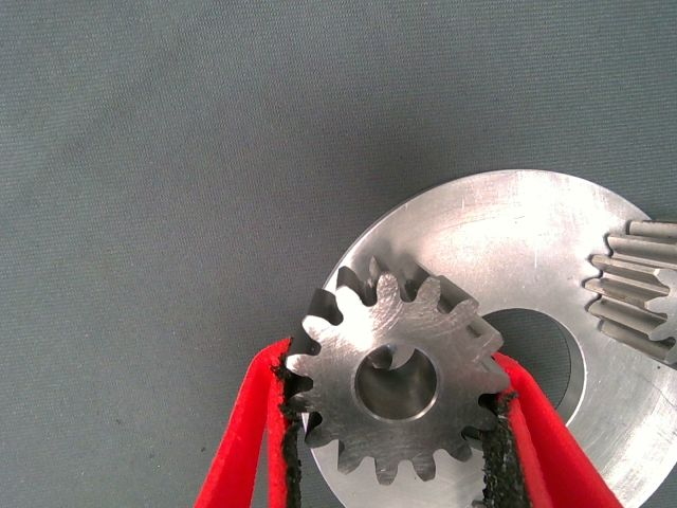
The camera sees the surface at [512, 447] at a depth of 72mm.
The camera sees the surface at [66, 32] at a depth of 112mm.
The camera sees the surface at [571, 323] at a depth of 127mm.
